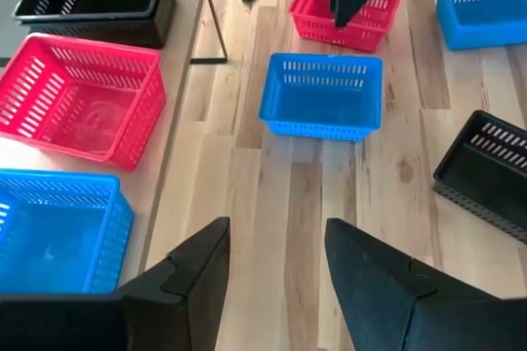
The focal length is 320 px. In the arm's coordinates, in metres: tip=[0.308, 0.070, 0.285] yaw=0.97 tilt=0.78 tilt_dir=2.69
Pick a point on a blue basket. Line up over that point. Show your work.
Blue basket: pixel (323, 89)
Spot straight below the gripper: (301, 295)
Error right in the image: about 0.052 m
Error up in the image: about 0.297 m
Image right, in the arm's axes = (cos(yaw), sin(yaw)) = (cos(0.97), sin(0.97)) = (0.565, 0.825)
Image up, in the arm's axes = (-sin(yaw), cos(yaw)) = (-0.825, 0.565)
Move = error right * image right + error up * image up = 0.052 * (0.565, 0.825) + 0.297 * (-0.825, 0.565) = (-0.216, 0.211) m
Target = tip + move = (0.308, 0.070) + (-0.216, 0.211) = (0.092, 0.281) m
Distance to move = sqrt((-0.216)^2 + 0.211^2) = 0.302 m
Lined up before moving (within 0.02 m)? 0.302 >= 0.02, so no
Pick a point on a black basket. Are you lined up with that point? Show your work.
Black basket: pixel (499, 175)
Spot straight below the gripper: (301, 295)
Error right in the image: about 0.262 m
Error up in the image: about 0.141 m
Image right, in the arm's axes = (cos(yaw), sin(yaw)) = (cos(0.97), sin(0.97)) = (0.565, 0.825)
Image up, in the arm's axes = (-sin(yaw), cos(yaw)) = (-0.825, 0.565)
Move = error right * image right + error up * image up = 0.262 * (0.565, 0.825) + 0.141 * (-0.825, 0.565) = (0.032, 0.296) m
Target = tip + move = (0.308, 0.070) + (0.032, 0.296) = (0.340, 0.366) m
Distance to move = sqrt(0.032^2 + 0.296^2) = 0.298 m
Lined up (within 0.02 m)? 0.298 >= 0.02, so no
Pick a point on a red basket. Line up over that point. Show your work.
Red basket: pixel (73, 101)
Spot straight below the gripper: (301, 295)
Error right in the image: about -0.237 m
Error up in the image: about 0.193 m
Image right, in the arm's axes = (cos(yaw), sin(yaw)) = (cos(0.97), sin(0.97)) = (0.565, 0.825)
Image up, in the arm's axes = (-sin(yaw), cos(yaw)) = (-0.825, 0.565)
Move = error right * image right + error up * image up = -0.237 * (0.565, 0.825) + 0.193 * (-0.825, 0.565) = (-0.293, -0.086) m
Target = tip + move = (0.308, 0.070) + (-0.293, -0.086) = (0.015, -0.016) m
Distance to move = sqrt((-0.293)^2 + (-0.086)^2) = 0.305 m
Lined up before moving (within 0.02 m)? 0.305 >= 0.02, so no
